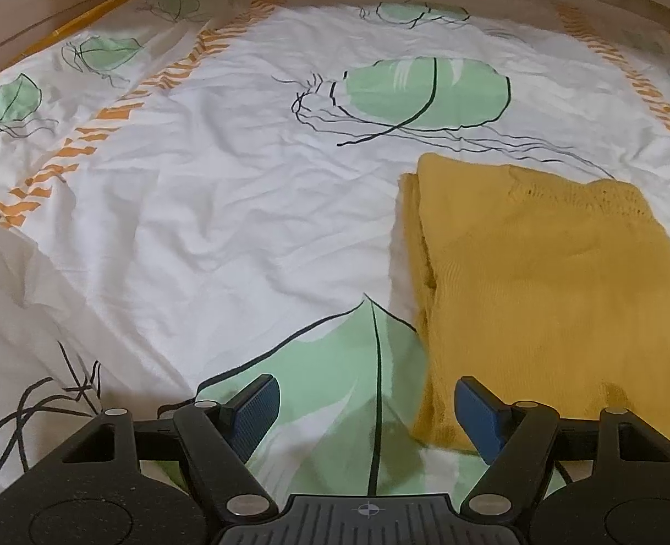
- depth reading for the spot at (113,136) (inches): 16.3
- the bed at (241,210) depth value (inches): 12.0
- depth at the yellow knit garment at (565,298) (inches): 7.7
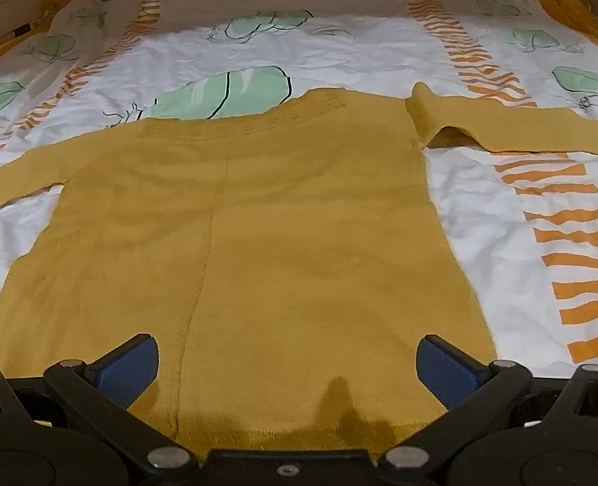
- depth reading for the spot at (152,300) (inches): 10.2
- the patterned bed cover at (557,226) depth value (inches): 11.0
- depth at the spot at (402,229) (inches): 11.2
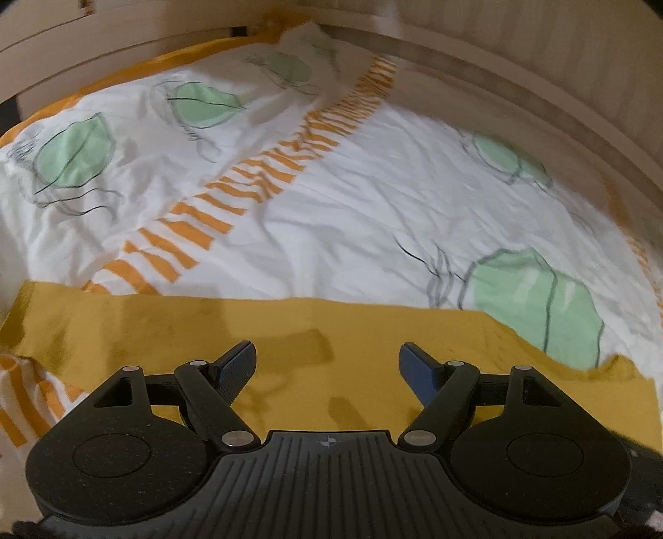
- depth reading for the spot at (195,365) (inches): 3.8
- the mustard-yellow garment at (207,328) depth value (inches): 8.8
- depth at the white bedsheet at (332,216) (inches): 13.6
